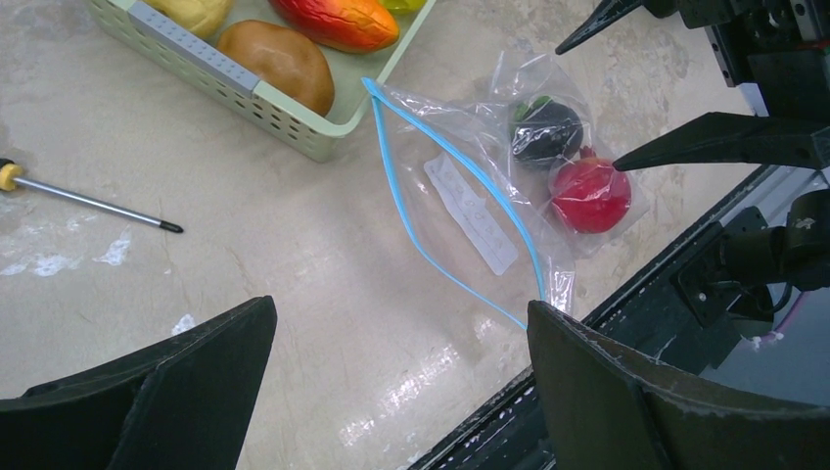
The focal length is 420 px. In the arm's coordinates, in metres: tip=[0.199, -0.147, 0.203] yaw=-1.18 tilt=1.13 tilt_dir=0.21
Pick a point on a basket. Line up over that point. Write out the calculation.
Basket: at (188, 48)
Where the gripper would land: (318, 328)
Offset right in the picture: about -0.100 m
Offset up in the picture: about 0.158 m
Picture right, in the arm's axes = (cos(yaw), sin(yaw)) = (cos(-1.18), sin(-1.18)) = (0.381, -0.925)
Picture up, in the arm's axes = (-sin(yaw), cos(yaw)) = (0.925, 0.381)
Move = offset right * picture right + offset up * picture up = -0.100 * (0.381, -0.925) + 0.158 * (0.925, 0.381) = (0.108, 0.153) m
Goal = tip + move = (0.199, -0.147) + (0.108, 0.153) = (0.307, 0.006) m
Length of the move = sqrt(0.108^2 + 0.153^2) = 0.187 m
Lined up to begin with (within 0.02 m)? 0.187 >= 0.02, so no
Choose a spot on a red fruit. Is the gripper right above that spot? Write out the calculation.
Red fruit: at (589, 186)
Where the gripper would land: (318, 328)
Offset right in the picture: about 0.225 m
Offset up in the picture: about 0.128 m
Picture right, in the arm's axes = (cos(yaw), sin(yaw)) = (cos(-1.18), sin(-1.18)) = (0.381, -0.925)
Picture up, in the arm's axes = (-sin(yaw), cos(yaw)) = (0.925, 0.381)
Move = offset right * picture right + offset up * picture up = 0.225 * (0.381, -0.925) + 0.128 * (0.925, 0.381) = (0.204, -0.159) m
Goal = tip + move = (0.199, -0.147) + (0.204, -0.159) = (0.403, -0.306) m
Length of the move = sqrt(0.204^2 + (-0.159)^2) = 0.259 m
Lined up (within 0.02 m)? 0.259 >= 0.02, so no
